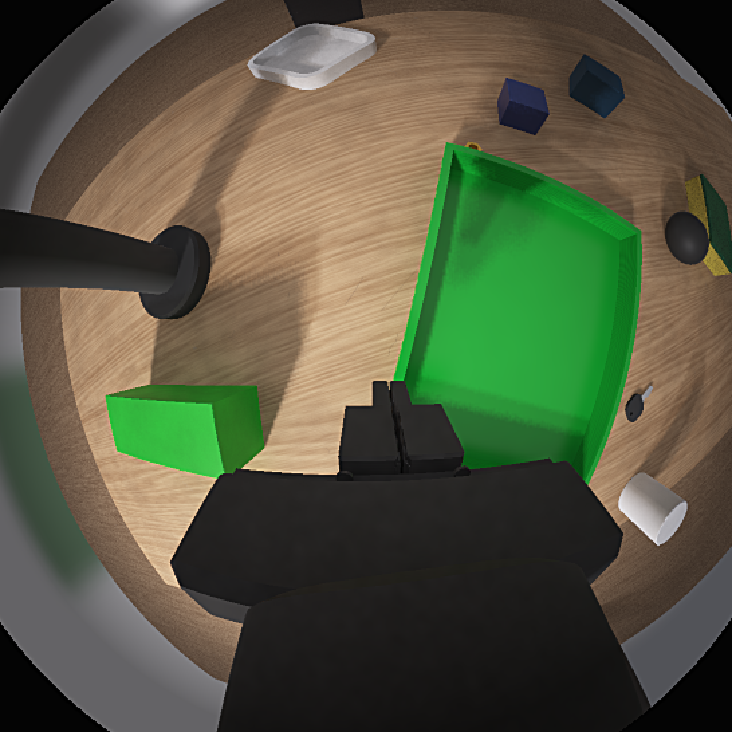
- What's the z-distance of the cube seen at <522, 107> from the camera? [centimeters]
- 13.0 centimetres
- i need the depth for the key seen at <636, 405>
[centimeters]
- 17.2 centimetres
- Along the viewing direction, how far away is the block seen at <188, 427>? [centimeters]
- 15.9 centimetres
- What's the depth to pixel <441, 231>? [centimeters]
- 18.1 centimetres
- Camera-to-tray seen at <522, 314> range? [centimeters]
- 18.1 centimetres
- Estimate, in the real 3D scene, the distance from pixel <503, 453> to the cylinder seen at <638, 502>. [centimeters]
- 18.0 centimetres
